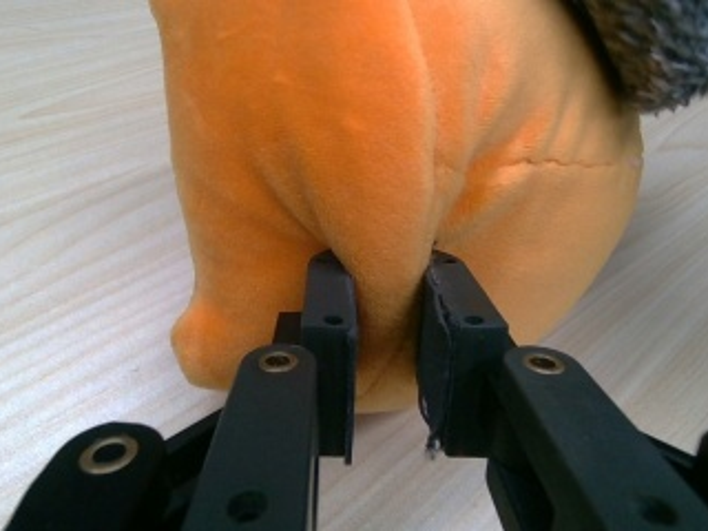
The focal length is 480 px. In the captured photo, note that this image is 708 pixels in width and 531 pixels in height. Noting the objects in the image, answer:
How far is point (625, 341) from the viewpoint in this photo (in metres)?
0.186

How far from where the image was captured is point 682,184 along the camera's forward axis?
25.9 centimetres

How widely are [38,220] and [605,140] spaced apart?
191 mm

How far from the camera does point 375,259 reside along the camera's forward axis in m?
0.088

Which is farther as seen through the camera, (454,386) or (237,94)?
(237,94)

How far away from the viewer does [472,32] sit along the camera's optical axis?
0.328ft

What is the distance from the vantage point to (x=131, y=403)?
0.140 meters

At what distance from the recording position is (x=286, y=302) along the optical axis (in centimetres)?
10.0

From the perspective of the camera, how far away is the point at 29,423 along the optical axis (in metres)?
0.131

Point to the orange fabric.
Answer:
(386,290)

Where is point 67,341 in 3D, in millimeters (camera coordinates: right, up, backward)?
(-91, -24, -148)

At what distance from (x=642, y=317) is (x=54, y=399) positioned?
0.213 meters

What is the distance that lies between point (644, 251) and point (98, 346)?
227mm

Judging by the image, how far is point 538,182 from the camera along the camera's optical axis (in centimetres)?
12.4

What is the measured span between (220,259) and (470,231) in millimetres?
54

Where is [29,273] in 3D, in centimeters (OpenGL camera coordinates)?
(-11.1, -0.3, -16.0)

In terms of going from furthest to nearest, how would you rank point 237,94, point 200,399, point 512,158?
point 200,399 > point 512,158 > point 237,94

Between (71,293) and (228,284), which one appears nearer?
(228,284)
